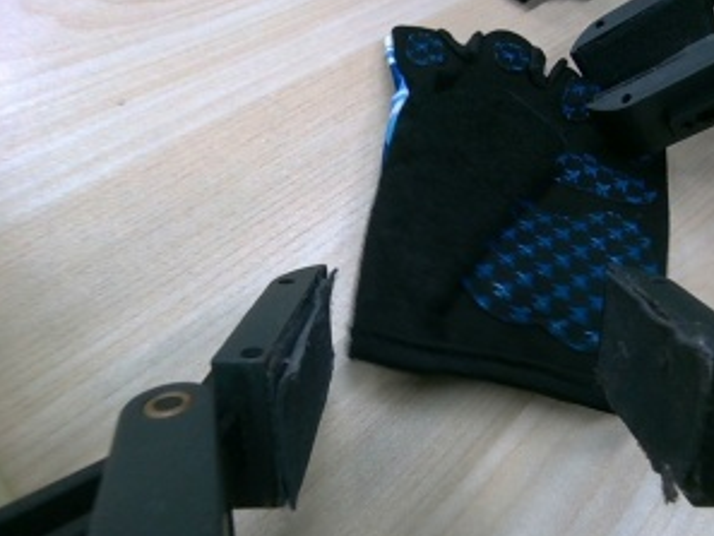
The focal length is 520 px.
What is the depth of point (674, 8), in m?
0.15
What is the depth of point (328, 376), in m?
0.11
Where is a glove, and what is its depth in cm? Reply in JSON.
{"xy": [513, 207], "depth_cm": 13.4}
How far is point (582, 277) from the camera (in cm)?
12.4
